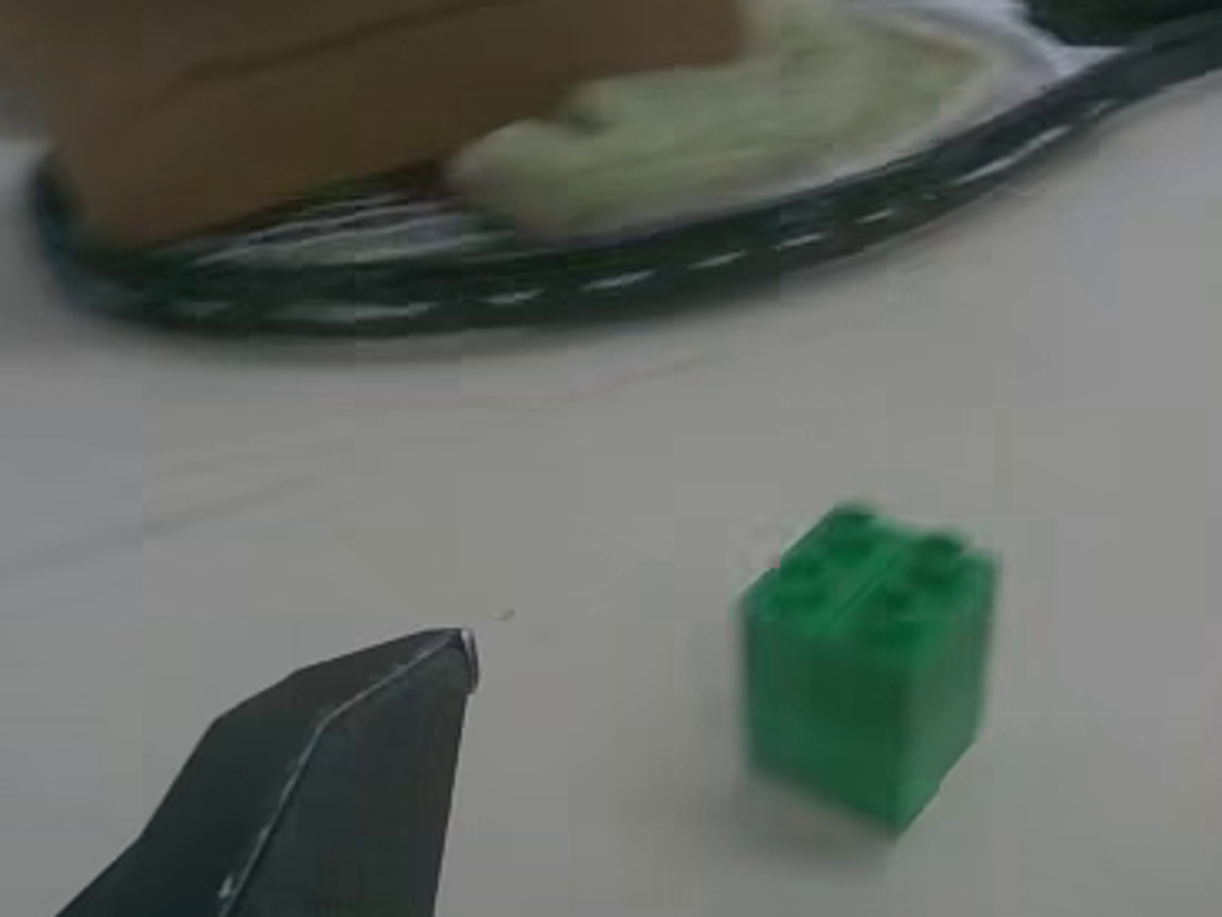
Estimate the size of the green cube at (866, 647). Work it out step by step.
Actual size: about 4.6 cm
Endpoints: (803, 794), (919, 529)
Size in pixels = sqrt((919 - 803)^2 + (794 - 529)^2) = 289 px
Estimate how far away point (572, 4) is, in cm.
38.7
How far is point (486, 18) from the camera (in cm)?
37.8
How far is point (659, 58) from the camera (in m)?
0.41
